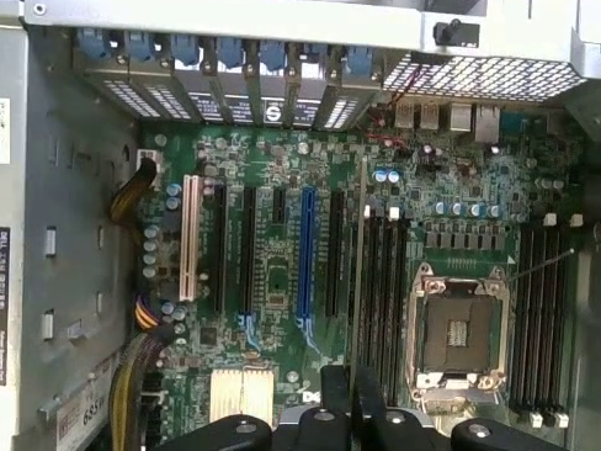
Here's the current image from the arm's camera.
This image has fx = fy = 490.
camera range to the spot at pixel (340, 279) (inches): 14
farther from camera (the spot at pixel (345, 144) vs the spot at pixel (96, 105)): spot at pixel (345, 144)
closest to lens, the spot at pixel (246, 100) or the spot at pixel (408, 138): spot at pixel (246, 100)
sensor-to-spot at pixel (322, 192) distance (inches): 14
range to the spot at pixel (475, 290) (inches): 14
